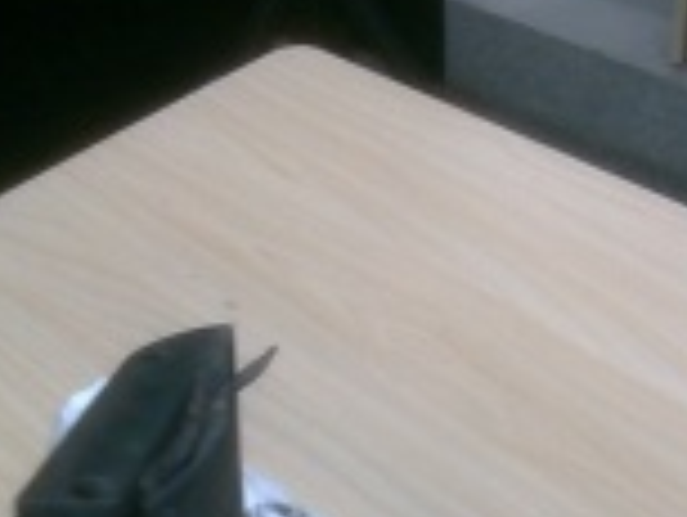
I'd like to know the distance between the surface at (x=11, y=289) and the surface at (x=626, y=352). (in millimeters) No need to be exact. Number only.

318

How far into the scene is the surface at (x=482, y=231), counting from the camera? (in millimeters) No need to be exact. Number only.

515

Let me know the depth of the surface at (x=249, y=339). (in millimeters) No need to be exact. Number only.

476

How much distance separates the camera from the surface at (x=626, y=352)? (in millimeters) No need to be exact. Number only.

437

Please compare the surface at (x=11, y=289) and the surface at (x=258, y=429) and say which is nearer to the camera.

surface at (x=258, y=429)

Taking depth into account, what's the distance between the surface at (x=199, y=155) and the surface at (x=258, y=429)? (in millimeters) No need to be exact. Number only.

226

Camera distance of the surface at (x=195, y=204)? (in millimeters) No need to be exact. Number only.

565

